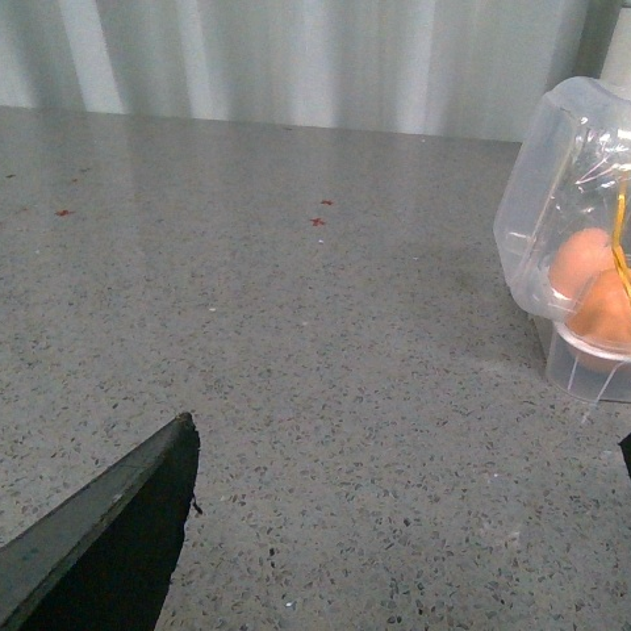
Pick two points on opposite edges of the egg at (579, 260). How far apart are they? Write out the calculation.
True span ≈ 3.3 cm
Opposite edges: (551, 283), (609, 237)
Apparent span = √((609 - 551)² + (283 - 237)²) = 74 px
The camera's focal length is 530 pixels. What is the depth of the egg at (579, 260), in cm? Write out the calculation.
Depth = focal length × true span / apparent span = 530 × 3.3 / 74 = 23.6 cm
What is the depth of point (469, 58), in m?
0.672
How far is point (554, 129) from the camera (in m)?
0.222
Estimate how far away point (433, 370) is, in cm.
27.7
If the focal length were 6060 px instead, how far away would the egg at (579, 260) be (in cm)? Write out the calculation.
Depth = focal length × true span / apparent span = 6060 × 3.3 / 74 = 270.2 cm
